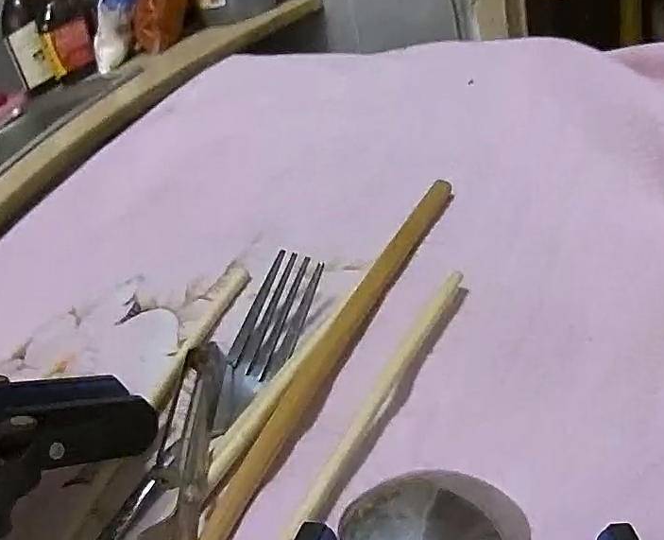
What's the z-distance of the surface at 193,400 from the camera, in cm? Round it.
Maybe 18 cm.
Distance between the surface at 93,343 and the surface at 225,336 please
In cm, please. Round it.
Around 7 cm, point to point.
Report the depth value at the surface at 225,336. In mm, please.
Somewhere near 205 mm.
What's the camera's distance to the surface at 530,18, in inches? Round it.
About 26 in from the camera.
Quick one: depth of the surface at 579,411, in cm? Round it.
14 cm or so.
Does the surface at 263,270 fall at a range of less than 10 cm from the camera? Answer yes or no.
No.
